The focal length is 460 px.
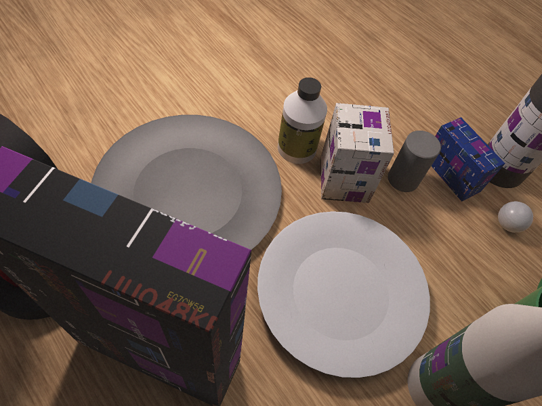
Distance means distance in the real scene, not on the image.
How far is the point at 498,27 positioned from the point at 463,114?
267mm

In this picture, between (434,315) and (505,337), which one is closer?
(505,337)

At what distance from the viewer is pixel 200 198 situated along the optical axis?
0.654 metres

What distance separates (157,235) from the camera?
0.285 m

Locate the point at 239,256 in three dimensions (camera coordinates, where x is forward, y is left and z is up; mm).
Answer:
(282, 19, -33)

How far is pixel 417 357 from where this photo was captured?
22.32 inches

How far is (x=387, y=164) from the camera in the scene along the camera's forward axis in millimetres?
596

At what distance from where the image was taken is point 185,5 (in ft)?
2.878

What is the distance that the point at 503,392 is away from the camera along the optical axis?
15.31 inches

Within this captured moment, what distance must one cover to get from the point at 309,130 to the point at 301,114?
0.029 meters

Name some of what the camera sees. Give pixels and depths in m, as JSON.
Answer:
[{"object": "plate", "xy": [343, 294], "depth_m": 0.597}, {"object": "box", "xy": [356, 152], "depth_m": 0.578}, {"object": "bottle", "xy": [302, 122], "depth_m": 0.626}]

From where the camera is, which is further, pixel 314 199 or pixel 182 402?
pixel 314 199

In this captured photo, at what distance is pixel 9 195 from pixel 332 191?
44.2 centimetres

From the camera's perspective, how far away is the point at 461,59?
0.860m

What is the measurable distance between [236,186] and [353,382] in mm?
304

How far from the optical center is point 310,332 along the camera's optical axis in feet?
1.856

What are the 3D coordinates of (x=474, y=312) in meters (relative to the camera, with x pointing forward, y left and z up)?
(0.603, -0.265, -0.143)

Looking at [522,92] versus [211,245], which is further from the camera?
[522,92]
